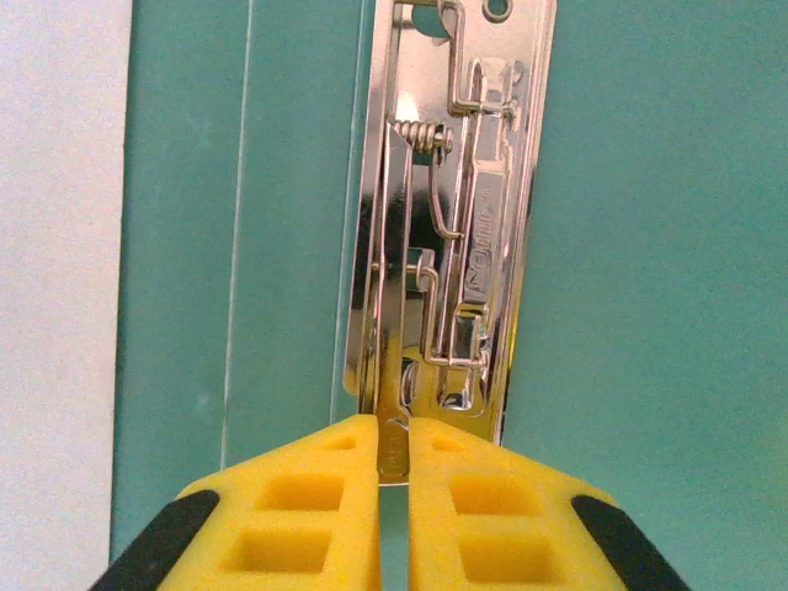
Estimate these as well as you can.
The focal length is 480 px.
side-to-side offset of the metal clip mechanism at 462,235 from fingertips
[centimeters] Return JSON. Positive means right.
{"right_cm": 1.2}
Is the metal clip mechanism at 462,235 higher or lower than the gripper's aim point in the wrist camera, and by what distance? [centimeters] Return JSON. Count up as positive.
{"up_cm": 3.8}
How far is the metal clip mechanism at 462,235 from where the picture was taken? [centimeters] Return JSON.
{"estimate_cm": 9.0}
